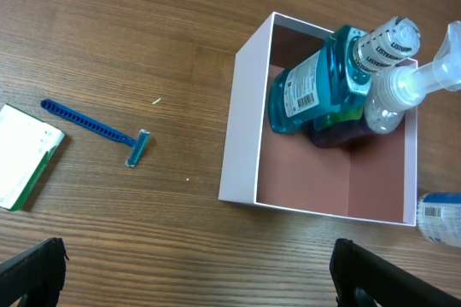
From the fingertips, how far forward (along the gripper axis) is the teal bottle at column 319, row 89?

around 7.5 inches

In the gripper frame, what is the left/right and up/down move toward the teal bottle?

4.5 inches to the right / 0.5 inches up

What is the depth value of the box at column 353, row 182?

around 14.7 inches

Compared with the jaws, is the box at column 353, row 182 on the left or the right?

right

